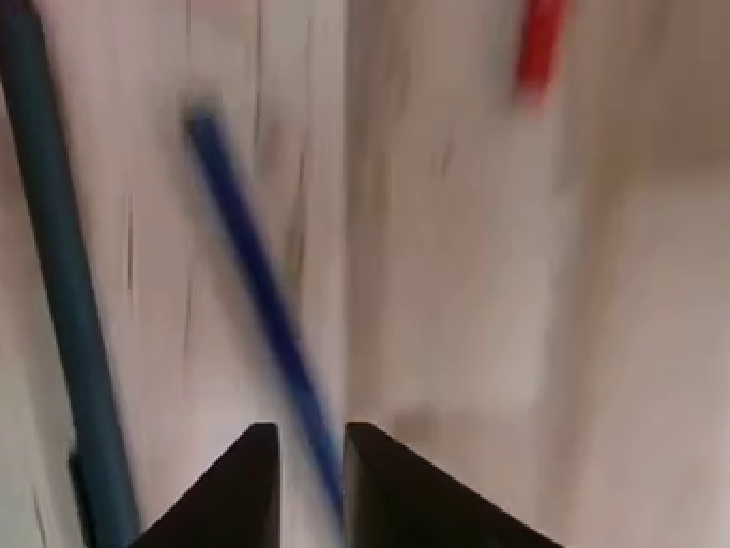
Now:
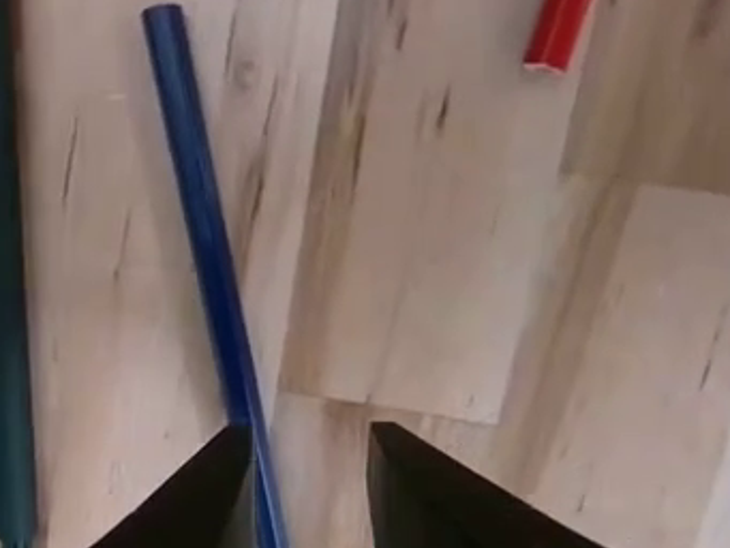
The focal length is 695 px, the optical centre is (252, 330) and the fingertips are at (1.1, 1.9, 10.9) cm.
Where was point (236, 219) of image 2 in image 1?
[285, 269]
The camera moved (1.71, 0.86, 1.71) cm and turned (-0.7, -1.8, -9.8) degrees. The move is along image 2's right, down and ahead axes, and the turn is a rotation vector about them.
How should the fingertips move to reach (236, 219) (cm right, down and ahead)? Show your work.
Match in image 1: (285, 269)
Lens distortion: small
Corrected for the turn = (285, 269) rotated by (0.7, 1.8, 9.8) degrees = (318, 269)
Shift in x = 318 − 236 = 82 px
Pixels from centre = 318 − 252 = 66 px
Depth = (focal length × move right − pixels from centre × move ahead) / shift = (695 × 1.71 − 66 × 1.71) / 82 = (1188.45 − 112.86) / 82 = 1075.59 / 82 = 13.1 cm
Right of the camera = (x − centre x) × depth / focal length = (236 − 252) × 13.1 / 695 = -0.3 cm
Down from the camera = (y − centre y) × depth / focal length = (219 − 330) × 13.1 / 695 = -2.1 cm
From the fingertips = (right, down, depth) − fingertips = (-0.3, -2.1, 13.1) − (1.1, 1.9, 10.9) = (-1.4, -4.0, 2.2) cm
Would the fingertips close on that exact spot? no
